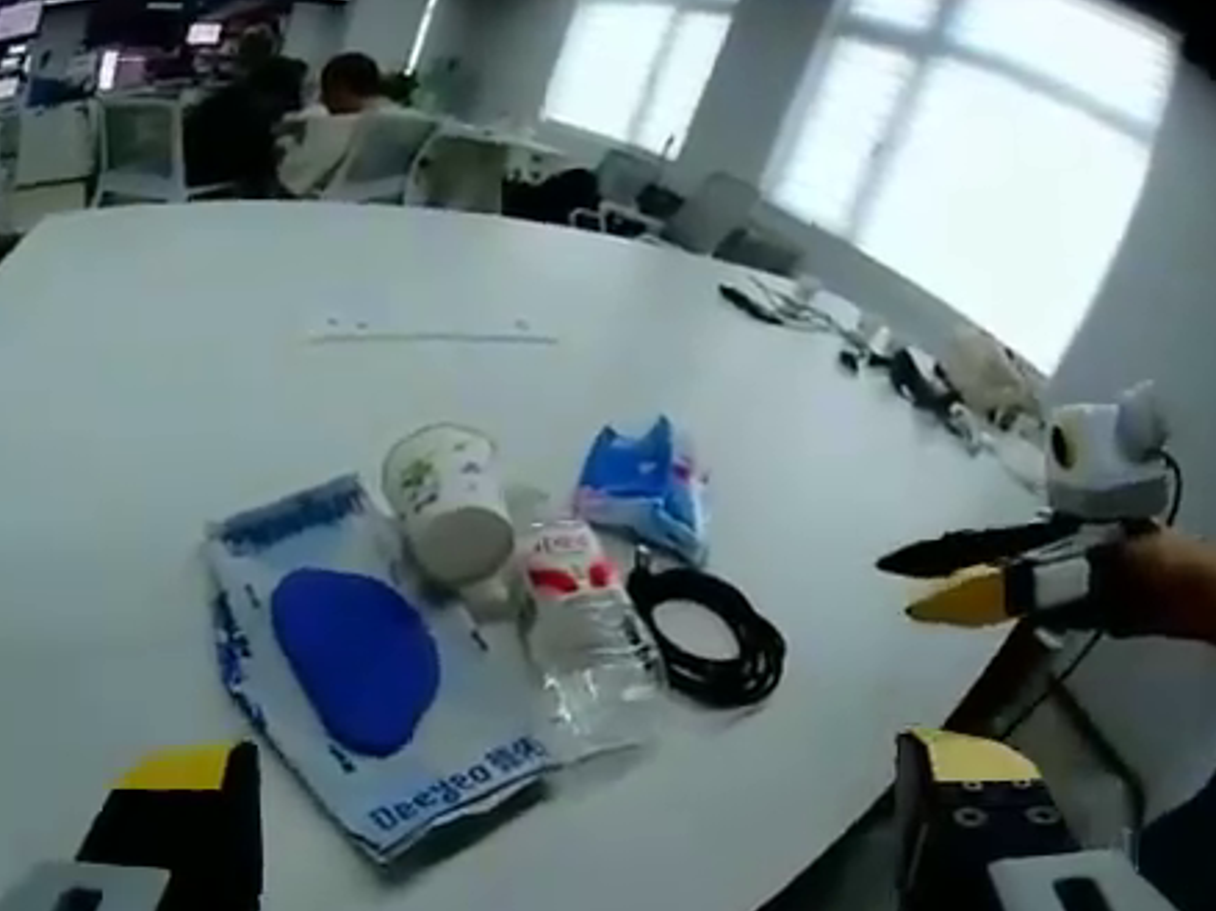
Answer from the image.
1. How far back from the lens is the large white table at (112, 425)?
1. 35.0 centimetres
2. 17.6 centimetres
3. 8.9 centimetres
1
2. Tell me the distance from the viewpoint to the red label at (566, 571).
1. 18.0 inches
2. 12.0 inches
2
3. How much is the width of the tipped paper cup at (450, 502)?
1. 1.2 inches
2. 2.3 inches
2
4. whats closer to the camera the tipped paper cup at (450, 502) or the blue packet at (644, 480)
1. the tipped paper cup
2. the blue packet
1
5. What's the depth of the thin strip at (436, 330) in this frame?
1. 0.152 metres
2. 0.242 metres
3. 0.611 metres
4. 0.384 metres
3
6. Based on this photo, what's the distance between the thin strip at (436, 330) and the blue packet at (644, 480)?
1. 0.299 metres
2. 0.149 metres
1
